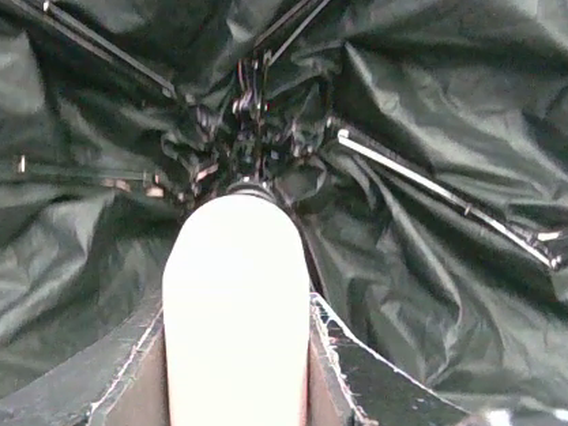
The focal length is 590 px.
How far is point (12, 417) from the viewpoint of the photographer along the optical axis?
7.0 centimetres

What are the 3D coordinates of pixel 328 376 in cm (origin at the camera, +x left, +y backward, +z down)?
(-0.7, -9.0, 2.5)

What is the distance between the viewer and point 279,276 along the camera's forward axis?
116 mm

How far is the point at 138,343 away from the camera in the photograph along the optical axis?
10.3 cm

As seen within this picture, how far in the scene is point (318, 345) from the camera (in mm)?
103

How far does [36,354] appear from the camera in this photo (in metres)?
0.269

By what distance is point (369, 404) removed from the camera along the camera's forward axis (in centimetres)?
7.7

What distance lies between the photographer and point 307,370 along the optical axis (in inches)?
4.51

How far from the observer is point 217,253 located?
116mm

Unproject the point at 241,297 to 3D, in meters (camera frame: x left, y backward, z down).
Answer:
(0.008, -0.111, 0.016)

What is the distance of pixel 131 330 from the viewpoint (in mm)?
110

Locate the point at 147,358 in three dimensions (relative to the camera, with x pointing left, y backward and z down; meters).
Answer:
(0.024, -0.101, 0.025)
